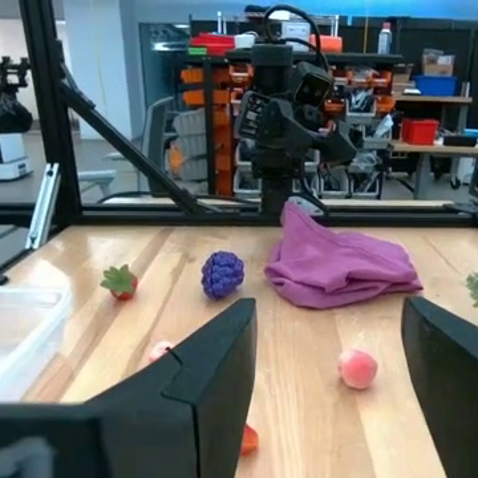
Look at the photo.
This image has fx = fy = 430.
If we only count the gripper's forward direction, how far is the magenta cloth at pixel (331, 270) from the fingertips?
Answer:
Ignoring sideways offset, the magenta cloth at pixel (331, 270) is ahead of the fingertips along the tool axis by 38.6 cm.
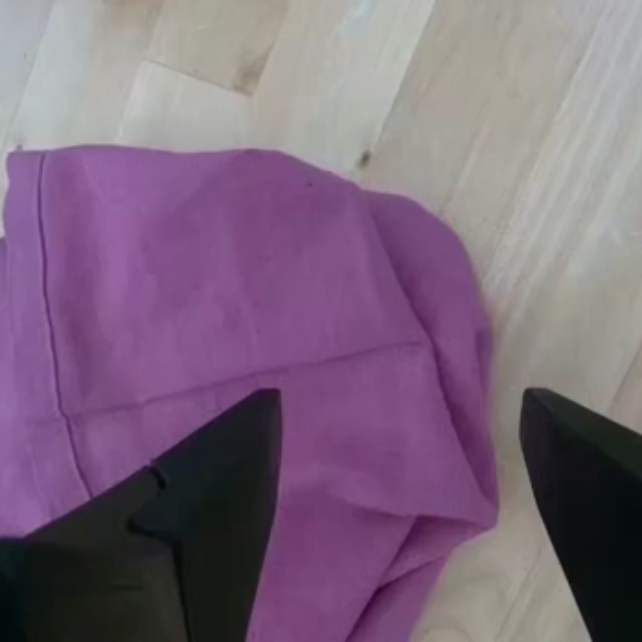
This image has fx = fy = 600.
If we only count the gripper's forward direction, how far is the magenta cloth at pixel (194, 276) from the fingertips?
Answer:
Ignoring sideways offset, the magenta cloth at pixel (194, 276) is ahead of the fingertips along the tool axis by 6.3 cm.
